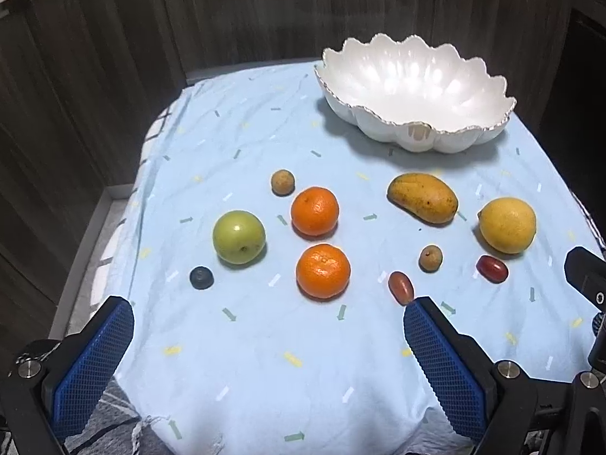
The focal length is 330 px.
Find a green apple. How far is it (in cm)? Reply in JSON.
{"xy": [238, 237], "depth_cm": 28.5}
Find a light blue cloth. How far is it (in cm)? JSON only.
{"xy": [300, 368], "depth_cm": 23.4}
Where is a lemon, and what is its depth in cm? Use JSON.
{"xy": [507, 224], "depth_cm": 24.9}
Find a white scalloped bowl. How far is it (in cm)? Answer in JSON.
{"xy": [414, 95], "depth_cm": 47.4}
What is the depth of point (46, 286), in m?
0.70
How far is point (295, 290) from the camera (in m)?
0.28
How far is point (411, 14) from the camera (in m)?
0.60
